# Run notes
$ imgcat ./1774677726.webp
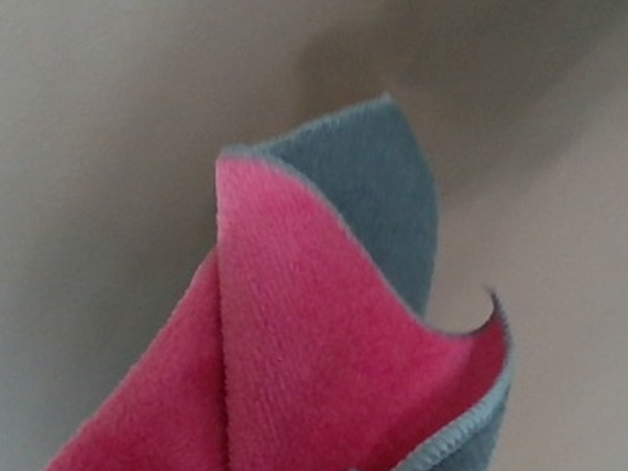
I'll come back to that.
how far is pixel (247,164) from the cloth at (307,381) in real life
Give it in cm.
6.0
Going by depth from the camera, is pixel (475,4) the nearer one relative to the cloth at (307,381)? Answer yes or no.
no
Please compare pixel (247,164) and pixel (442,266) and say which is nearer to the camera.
pixel (247,164)
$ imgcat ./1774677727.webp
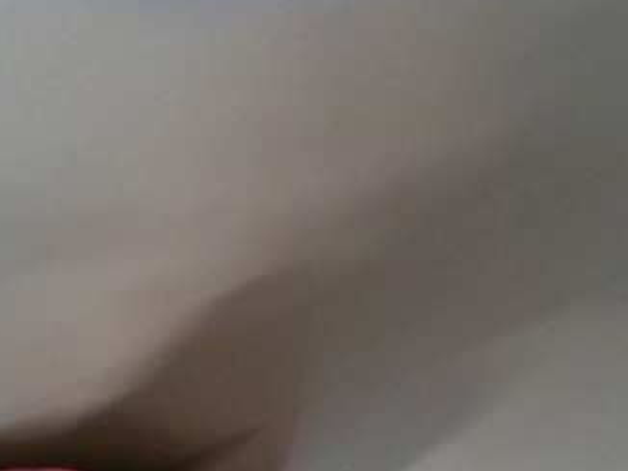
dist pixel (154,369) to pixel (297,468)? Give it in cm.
6.0
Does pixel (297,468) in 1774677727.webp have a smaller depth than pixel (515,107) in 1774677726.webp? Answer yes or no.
yes
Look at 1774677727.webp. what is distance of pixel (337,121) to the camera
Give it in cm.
19.7
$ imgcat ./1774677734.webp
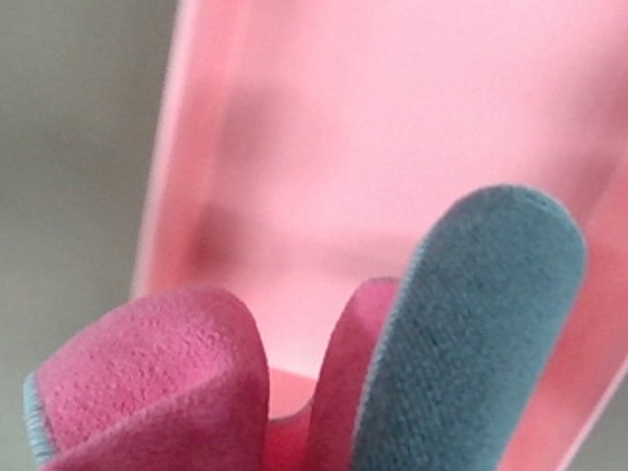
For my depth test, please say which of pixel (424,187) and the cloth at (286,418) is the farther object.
pixel (424,187)
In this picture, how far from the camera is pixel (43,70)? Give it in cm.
42.2
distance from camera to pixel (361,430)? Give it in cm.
15.3
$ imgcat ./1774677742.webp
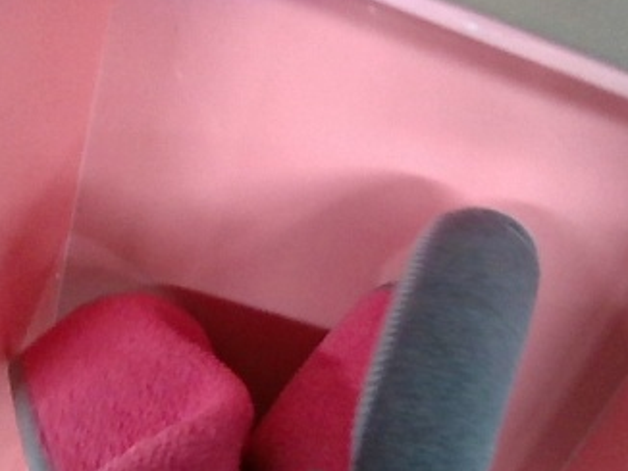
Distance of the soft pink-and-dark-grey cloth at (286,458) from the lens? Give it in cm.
20.8
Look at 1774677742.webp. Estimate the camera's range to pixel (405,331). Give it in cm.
16.7
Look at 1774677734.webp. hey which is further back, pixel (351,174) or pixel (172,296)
pixel (351,174)
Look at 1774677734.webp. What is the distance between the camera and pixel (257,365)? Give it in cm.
18.3
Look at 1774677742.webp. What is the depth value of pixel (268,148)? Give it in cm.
25.5
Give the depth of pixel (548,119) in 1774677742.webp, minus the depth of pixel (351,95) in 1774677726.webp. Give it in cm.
-5.5
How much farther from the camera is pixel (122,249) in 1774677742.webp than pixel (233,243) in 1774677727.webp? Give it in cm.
6.5
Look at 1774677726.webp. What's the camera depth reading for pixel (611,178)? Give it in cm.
32.0
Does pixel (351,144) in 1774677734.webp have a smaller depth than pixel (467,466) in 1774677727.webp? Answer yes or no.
no
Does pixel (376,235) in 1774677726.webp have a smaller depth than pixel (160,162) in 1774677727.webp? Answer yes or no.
no
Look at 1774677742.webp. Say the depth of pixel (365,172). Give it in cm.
25.7
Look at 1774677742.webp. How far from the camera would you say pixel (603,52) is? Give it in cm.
23.9
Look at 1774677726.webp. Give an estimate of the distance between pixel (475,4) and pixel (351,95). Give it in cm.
5.7
